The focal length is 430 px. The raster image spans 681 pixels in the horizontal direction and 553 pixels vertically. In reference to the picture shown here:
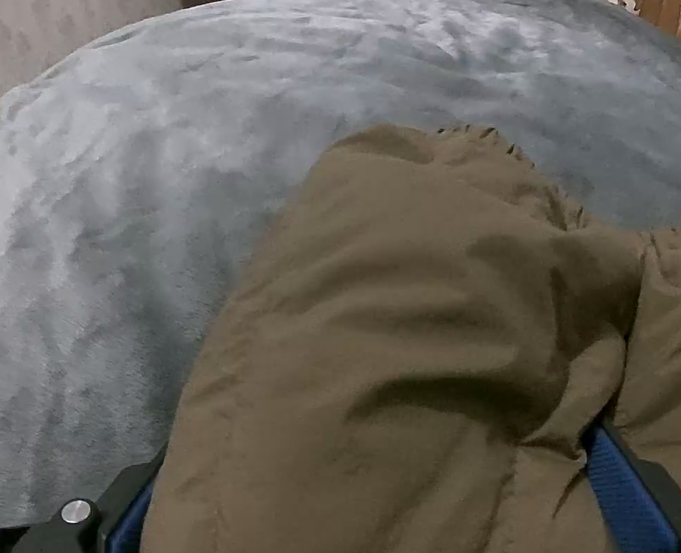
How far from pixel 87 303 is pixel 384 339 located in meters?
0.113

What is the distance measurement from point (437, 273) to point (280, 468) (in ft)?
0.166

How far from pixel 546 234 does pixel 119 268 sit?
0.144 metres

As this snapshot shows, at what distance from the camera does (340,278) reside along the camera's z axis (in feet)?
0.301

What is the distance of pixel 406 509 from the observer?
0.218 ft

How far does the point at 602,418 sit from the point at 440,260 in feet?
0.190

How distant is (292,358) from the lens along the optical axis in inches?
3.22

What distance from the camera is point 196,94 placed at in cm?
26.9

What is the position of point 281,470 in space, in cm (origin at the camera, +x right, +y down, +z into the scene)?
(-1.1, 3.2, 6.8)

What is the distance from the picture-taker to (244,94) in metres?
0.271

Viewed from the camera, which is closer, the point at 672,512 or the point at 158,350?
the point at 672,512

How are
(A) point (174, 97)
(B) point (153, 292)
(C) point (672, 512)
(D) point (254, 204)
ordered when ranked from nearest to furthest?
(C) point (672, 512), (B) point (153, 292), (D) point (254, 204), (A) point (174, 97)

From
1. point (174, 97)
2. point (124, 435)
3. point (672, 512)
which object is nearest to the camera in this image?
point (672, 512)

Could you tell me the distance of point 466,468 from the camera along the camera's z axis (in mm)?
74

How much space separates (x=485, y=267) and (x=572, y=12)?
1140 millimetres

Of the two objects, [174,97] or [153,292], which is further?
[174,97]

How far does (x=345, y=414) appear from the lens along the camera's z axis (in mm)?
73

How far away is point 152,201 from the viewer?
179mm

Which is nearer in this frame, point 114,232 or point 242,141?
point 114,232

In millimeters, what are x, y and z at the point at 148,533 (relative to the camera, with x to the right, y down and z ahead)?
(-39, 49, 68)

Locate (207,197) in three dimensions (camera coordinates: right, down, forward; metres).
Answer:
(-0.059, -0.035, 0.182)

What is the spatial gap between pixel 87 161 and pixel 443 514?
236 millimetres

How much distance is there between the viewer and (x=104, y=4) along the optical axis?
41.86 inches
